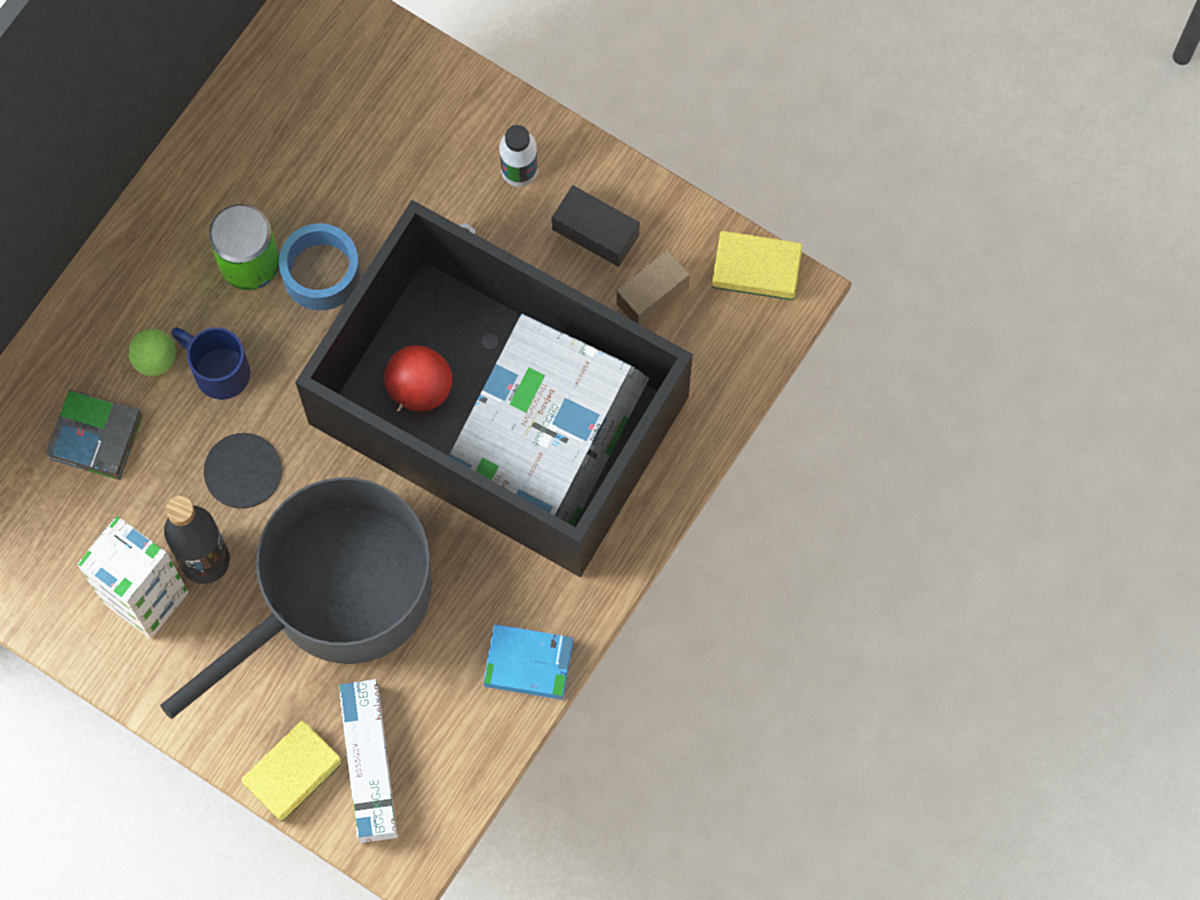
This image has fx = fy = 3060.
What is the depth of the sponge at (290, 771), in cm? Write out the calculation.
Actual span ≈ 9.9 cm
Edge pixels: (261, 801), (322, 740)
Span in the image = √((322 − 261)² + (801 − 740)²) = 86 px
Depth = focal length × actual span / span in the image = 3060 × 9.9 / 86 = 352.3 cm
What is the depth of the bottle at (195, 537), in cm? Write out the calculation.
Actual span ≈ 5.8 cm
Edge pixels: (172, 550), (217, 527)
Span in the image = √((217 − 172)² + (550 − 527)²) = 51 px
Depth = focal length × actual span / span in the image = 3060 × 5.8 / 51 = 348.0 cm
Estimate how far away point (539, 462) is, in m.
3.56
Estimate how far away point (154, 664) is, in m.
3.62
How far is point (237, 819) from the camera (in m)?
4.19
